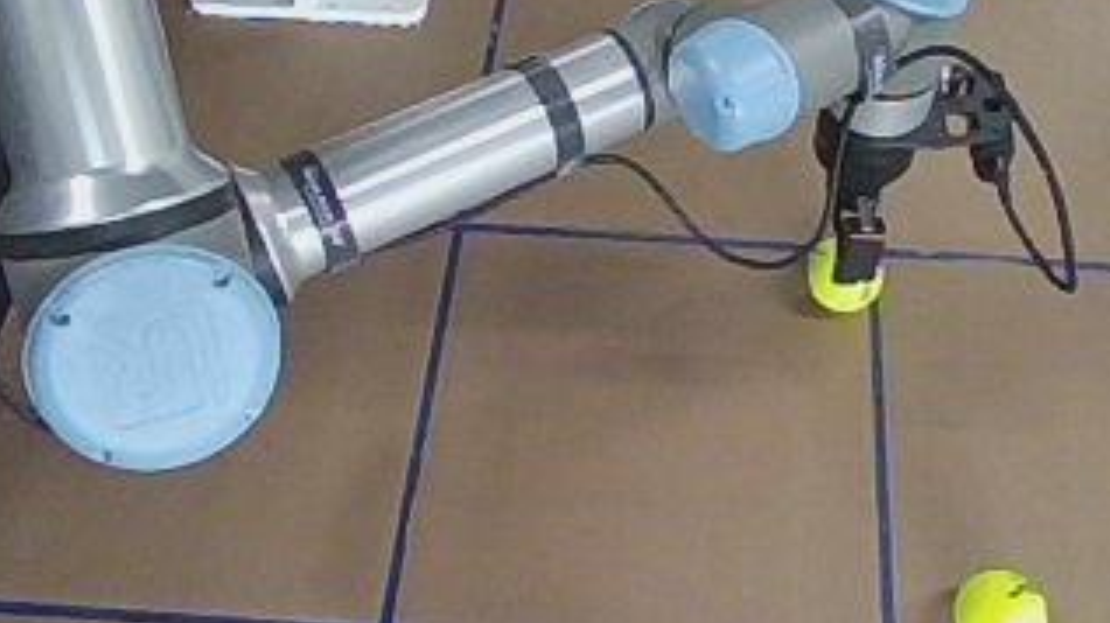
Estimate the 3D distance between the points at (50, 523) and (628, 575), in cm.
48.2
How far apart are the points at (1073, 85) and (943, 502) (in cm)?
52.0
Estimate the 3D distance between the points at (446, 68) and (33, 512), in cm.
59.6
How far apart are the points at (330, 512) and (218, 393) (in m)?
0.473
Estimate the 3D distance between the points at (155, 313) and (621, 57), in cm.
37.2
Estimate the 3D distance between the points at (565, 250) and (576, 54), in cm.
39.5
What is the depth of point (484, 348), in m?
1.173
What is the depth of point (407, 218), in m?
0.825
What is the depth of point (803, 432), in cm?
112.5
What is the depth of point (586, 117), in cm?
85.4
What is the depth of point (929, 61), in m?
0.830
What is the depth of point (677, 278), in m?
1.218
